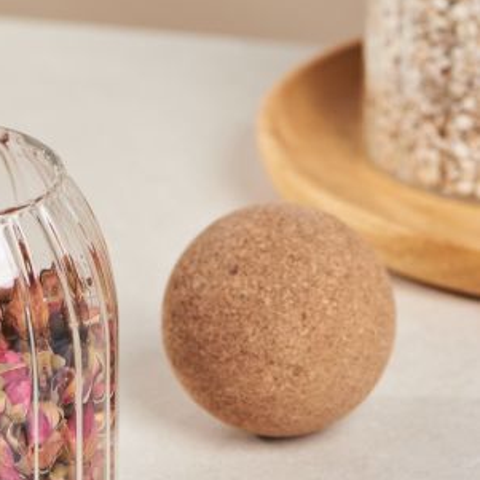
In this image, the depth of the spot at column 3, row 397 is roughly 65.5 cm.
The range from the camera to the cork ball lid at column 278, row 319 is 71.2 cm.
The straight-line distance between the spot at column 93, row 466 and the cork ball lid at column 278, row 319 is 7.0 cm.
The camera is separated from the spot at column 466, row 281 by 82.2 cm.
In camera coordinates, the spot at column 78, row 391 has a depth of 67.4 cm.
From the lens, the spot at column 93, row 466 is about 68.9 cm away.
